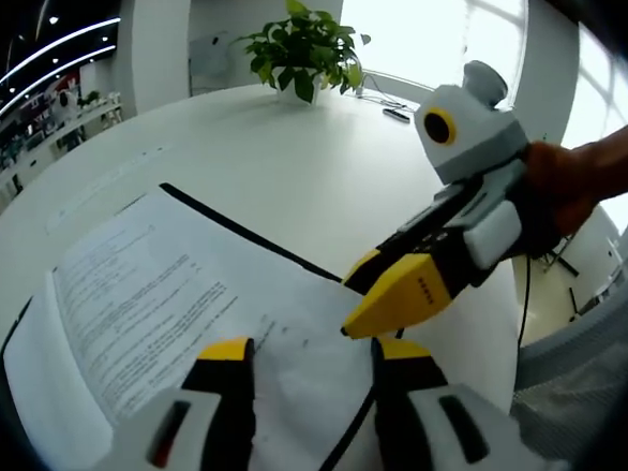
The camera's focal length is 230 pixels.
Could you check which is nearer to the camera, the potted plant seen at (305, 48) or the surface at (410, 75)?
Closer: the potted plant seen at (305, 48)
